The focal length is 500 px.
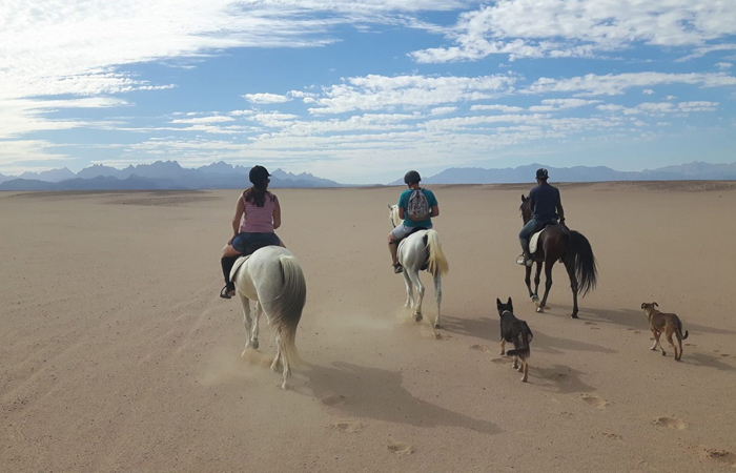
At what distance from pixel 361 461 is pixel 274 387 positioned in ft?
5.70

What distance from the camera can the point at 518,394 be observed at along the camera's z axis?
5301mm

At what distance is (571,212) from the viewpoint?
24.2m

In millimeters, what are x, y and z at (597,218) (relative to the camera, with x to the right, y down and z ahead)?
(9893, -792, 21641)

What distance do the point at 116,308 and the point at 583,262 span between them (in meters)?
7.92

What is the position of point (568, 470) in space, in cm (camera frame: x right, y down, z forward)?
(158, 184, 396)

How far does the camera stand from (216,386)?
561 cm

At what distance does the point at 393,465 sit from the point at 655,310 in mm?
4188

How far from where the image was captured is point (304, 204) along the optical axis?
37.9 m

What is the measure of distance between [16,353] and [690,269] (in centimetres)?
1252

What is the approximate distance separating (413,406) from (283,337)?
158 centimetres

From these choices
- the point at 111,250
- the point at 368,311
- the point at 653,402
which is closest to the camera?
the point at 653,402

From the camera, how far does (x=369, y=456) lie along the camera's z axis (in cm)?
421

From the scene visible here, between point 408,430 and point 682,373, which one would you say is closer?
point 408,430

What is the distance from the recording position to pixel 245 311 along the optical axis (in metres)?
6.70

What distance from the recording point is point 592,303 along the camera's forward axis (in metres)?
9.02

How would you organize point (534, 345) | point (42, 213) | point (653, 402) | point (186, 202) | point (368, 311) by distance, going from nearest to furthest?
point (653, 402)
point (534, 345)
point (368, 311)
point (42, 213)
point (186, 202)

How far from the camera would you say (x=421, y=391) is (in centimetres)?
545

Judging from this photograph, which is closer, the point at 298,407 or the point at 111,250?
the point at 298,407

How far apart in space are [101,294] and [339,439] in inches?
279

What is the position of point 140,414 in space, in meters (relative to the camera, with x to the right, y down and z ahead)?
(-2.25, 1.76, 4.98)

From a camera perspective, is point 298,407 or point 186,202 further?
point 186,202

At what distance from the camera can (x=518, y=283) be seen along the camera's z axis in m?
10.6
